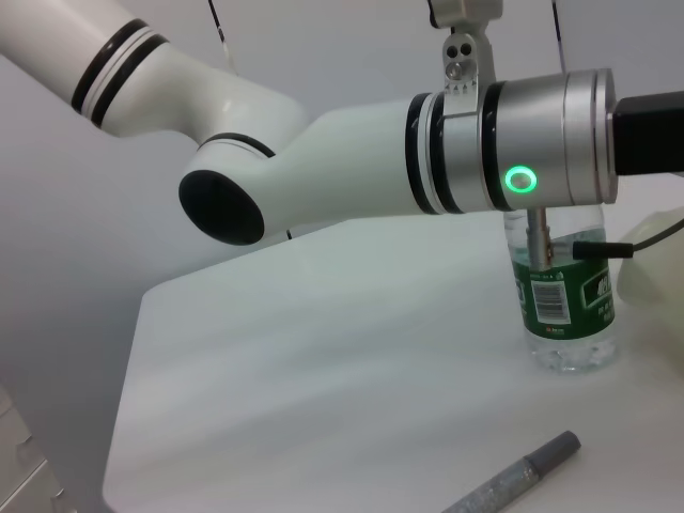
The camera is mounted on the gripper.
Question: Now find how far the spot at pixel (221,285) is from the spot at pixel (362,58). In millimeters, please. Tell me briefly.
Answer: About 325 millimetres apart.

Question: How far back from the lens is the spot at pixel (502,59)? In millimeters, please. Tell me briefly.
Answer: Looks like 830 millimetres.

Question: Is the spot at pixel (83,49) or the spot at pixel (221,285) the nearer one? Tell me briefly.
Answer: The spot at pixel (83,49), I think.

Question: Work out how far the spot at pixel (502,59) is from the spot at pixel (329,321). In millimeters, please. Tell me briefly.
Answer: Around 443 millimetres, point to point.

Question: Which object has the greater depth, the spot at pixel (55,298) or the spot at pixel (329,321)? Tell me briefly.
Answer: The more distant is the spot at pixel (55,298).

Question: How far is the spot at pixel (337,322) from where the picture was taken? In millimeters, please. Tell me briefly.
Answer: That's 593 millimetres.

